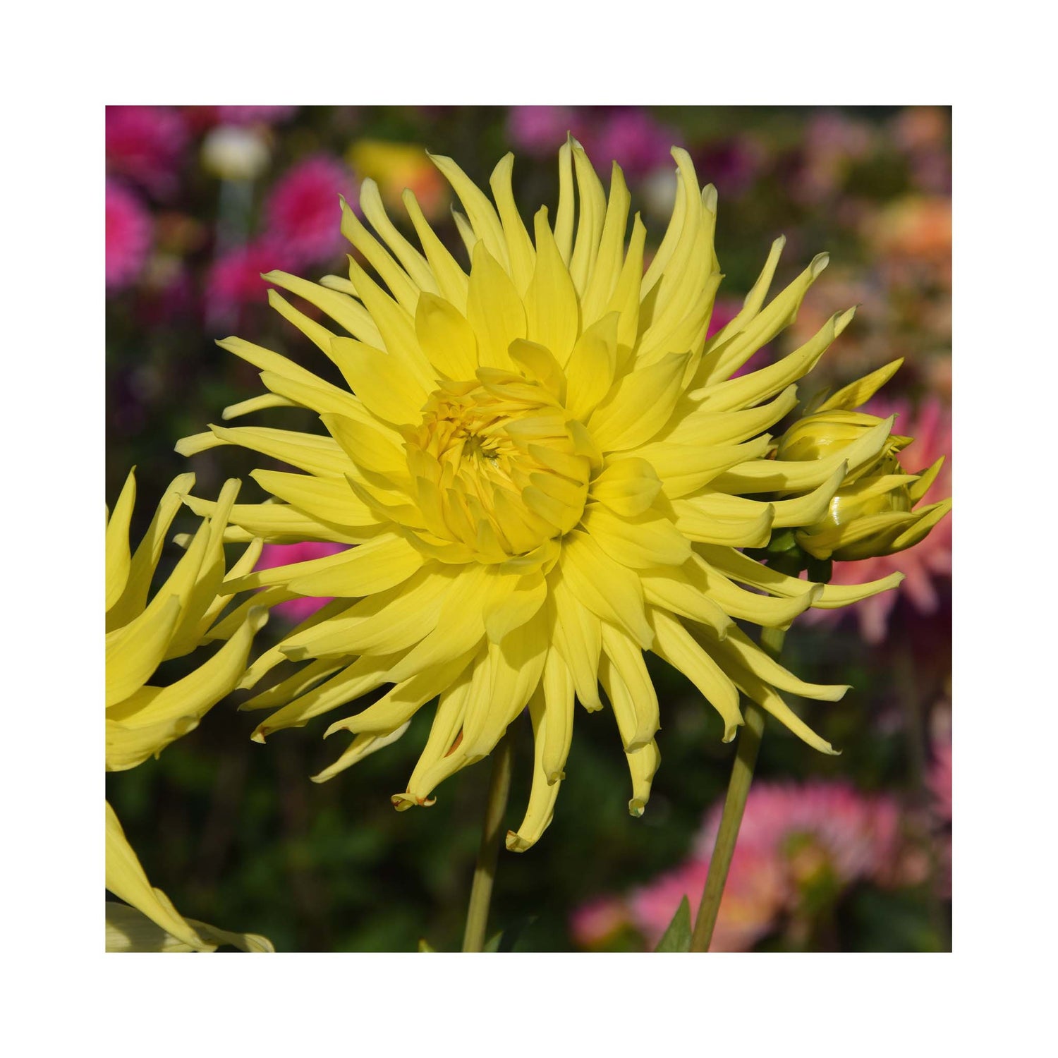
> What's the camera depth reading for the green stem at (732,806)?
36.0 centimetres
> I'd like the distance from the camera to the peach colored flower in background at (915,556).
56.0 centimetres
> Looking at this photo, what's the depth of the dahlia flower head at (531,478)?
36.7 centimetres
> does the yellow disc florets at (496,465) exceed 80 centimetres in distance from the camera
no
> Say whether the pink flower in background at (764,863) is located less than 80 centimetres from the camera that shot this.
yes
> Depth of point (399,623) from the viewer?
36.8 centimetres
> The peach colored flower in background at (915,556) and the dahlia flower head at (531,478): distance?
23.4 centimetres
